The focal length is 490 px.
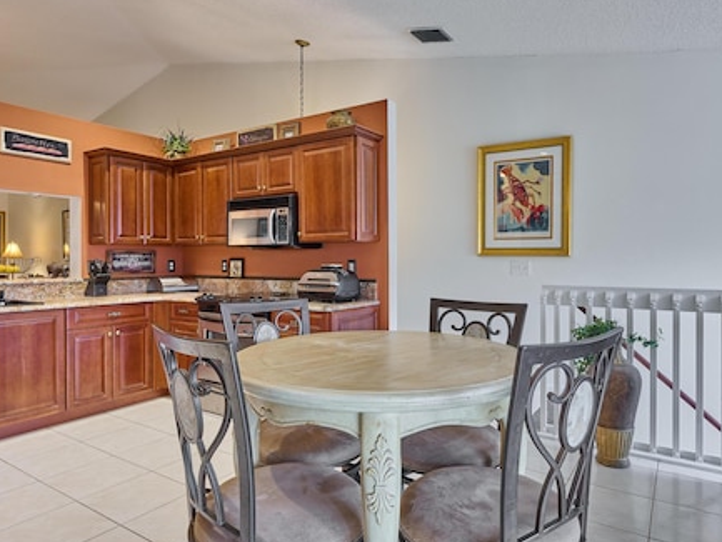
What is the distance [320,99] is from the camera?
4740 mm

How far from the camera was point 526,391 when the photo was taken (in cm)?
107

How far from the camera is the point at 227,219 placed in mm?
4723

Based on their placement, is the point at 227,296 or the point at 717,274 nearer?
the point at 717,274

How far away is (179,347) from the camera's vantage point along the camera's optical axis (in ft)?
4.14

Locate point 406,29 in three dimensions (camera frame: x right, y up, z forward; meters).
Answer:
(0.33, 1.73, 3.45)

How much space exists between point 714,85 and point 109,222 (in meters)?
5.09

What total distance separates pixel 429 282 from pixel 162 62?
3934 millimetres

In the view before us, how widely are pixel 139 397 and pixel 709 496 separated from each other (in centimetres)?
414

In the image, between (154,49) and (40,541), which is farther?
(154,49)

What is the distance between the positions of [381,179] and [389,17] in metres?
1.19

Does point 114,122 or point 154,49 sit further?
point 114,122

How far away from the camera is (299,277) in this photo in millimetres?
4553

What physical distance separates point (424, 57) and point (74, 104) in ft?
15.7

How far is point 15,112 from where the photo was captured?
178 inches

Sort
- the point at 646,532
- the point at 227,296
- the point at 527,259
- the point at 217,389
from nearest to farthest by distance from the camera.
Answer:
the point at 217,389
the point at 646,532
the point at 527,259
the point at 227,296

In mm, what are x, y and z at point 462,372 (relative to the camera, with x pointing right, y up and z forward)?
(313, -306, 1466)

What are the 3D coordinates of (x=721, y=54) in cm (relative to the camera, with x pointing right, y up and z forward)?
(247, 149, 309)

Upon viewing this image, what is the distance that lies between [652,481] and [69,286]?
15.6 feet

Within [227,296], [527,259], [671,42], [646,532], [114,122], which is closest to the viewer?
[646,532]

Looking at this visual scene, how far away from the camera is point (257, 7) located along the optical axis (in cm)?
358

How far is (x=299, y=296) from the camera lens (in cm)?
407

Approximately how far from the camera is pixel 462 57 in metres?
4.03
